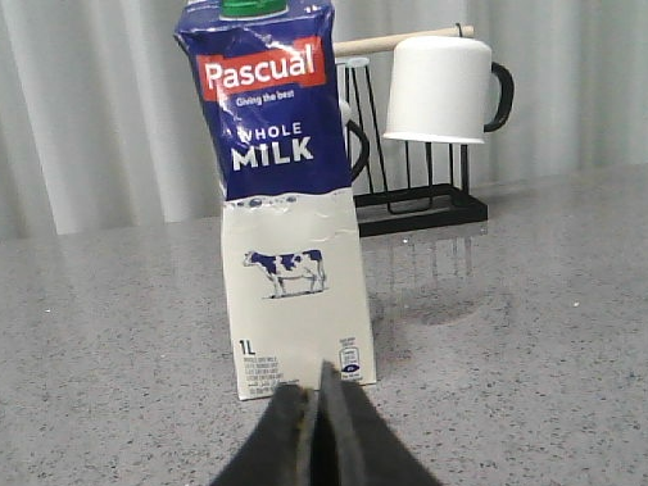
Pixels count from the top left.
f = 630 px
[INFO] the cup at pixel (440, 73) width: 8.6 centimeters
